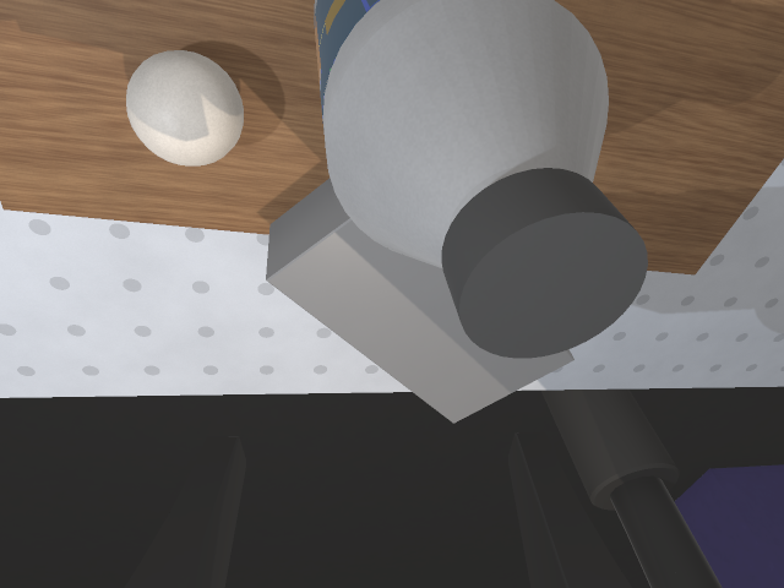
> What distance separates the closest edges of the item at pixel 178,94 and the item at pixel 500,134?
3.5 centimetres
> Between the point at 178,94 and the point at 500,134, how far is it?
13.8 centimetres
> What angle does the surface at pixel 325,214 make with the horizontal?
90 degrees
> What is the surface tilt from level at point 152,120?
25 degrees
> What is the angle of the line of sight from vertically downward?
42 degrees
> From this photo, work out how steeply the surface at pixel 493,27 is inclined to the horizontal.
59 degrees
